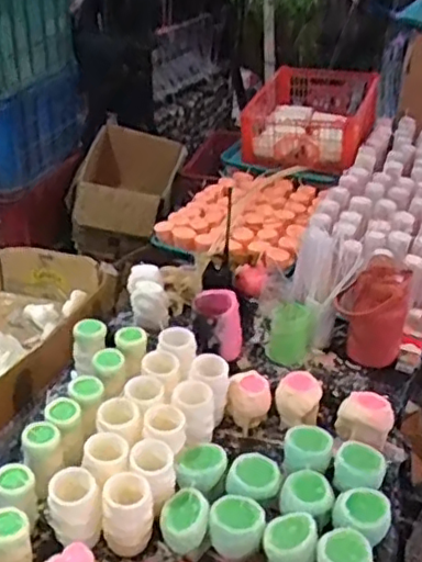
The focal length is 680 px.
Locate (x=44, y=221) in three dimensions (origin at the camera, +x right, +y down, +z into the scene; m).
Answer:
(-0.505, -0.179, 2.129)

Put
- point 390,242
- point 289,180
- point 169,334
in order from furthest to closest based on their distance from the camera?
point 289,180, point 390,242, point 169,334

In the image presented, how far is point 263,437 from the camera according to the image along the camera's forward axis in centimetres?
106.7

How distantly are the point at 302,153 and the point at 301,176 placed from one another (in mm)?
57

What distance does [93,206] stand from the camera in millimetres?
2127

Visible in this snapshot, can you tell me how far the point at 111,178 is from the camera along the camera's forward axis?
2.533 meters

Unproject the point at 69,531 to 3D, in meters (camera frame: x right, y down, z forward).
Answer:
(-0.178, 0.316, 0.849)

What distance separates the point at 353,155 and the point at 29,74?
0.925 metres

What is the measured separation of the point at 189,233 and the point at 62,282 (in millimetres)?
290

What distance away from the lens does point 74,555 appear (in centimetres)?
78.7

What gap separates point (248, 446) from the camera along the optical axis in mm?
1037

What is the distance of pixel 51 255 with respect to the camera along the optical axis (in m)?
1.467

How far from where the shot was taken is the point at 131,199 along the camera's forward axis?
2.091 metres

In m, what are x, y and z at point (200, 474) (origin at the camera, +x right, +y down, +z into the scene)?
(-0.014, 0.262, 0.908)

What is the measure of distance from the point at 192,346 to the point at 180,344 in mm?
20

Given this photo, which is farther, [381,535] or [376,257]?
[376,257]

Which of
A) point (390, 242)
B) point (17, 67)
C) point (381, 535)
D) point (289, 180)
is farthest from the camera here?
point (17, 67)

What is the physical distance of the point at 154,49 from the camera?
9.215 ft

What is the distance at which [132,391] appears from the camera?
38.67 inches

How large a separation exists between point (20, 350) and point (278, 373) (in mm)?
479

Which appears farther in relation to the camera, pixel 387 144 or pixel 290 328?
pixel 387 144

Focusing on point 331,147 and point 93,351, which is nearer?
point 93,351

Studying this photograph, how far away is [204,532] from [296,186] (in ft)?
3.332
